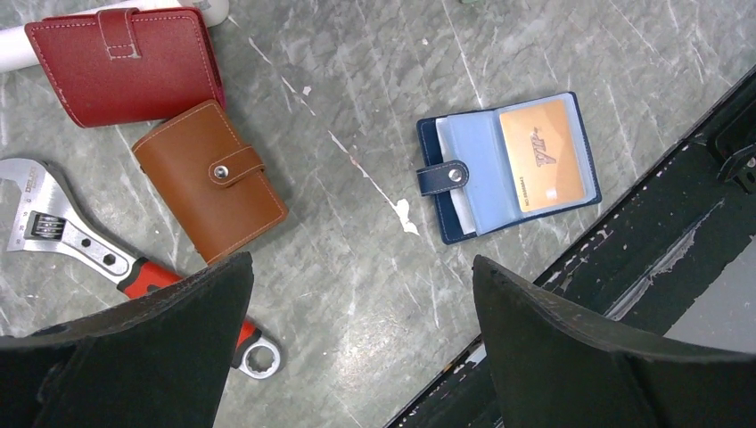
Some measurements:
Operator: Planning a pinch grasp: is the orange-tan credit card at column 539, row 143 narrower than the 1 inch finger gap? Reply YES or NO.
Robot: NO
Operator: Which of these is closer to the viewer: the orange-tan credit card at column 539, row 143 or the card holder at column 127, row 58?
Robot: the card holder
Operator: How long is the orange-tan credit card at column 539, row 143?
Robot: 3.4 inches
